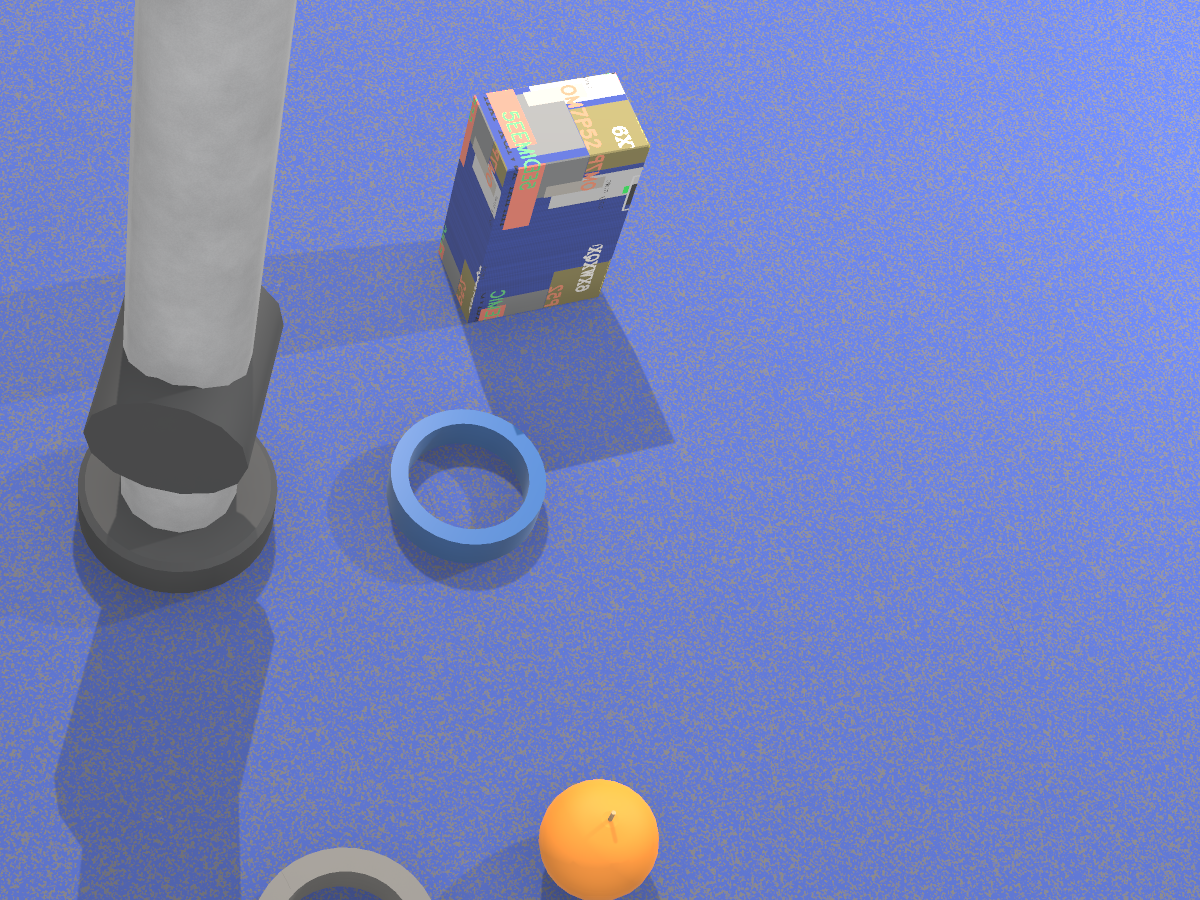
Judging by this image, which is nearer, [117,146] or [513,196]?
[513,196]

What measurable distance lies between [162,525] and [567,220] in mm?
319

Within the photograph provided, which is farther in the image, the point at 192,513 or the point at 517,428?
the point at 517,428

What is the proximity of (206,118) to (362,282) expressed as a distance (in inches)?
18.80

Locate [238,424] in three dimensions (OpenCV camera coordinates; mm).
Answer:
(-193, -14, 1147)

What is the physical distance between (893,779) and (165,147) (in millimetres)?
609

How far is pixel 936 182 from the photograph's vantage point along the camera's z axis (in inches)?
61.94

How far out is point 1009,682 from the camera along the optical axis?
136.4 cm

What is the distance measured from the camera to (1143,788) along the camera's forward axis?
1.34 meters

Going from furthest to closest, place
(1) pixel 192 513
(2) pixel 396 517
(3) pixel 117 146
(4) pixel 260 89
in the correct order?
(3) pixel 117 146
(2) pixel 396 517
(1) pixel 192 513
(4) pixel 260 89

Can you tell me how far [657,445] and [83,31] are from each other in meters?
0.49

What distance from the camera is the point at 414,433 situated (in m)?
1.34

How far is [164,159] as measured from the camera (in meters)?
0.98

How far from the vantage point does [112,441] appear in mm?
1158

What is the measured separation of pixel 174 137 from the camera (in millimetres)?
964

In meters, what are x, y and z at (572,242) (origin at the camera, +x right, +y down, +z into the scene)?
(-0.018, -0.134, 1.385)

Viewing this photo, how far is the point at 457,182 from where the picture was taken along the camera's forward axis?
138.0cm

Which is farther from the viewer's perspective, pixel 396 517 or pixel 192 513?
pixel 396 517

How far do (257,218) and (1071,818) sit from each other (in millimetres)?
635

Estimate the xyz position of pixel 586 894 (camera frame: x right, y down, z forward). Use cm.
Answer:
(-0.8, 24.8, 120.0)

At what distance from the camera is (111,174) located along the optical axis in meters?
1.43

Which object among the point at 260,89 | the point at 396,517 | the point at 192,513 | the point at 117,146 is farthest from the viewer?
the point at 117,146

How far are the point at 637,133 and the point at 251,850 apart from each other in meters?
0.49
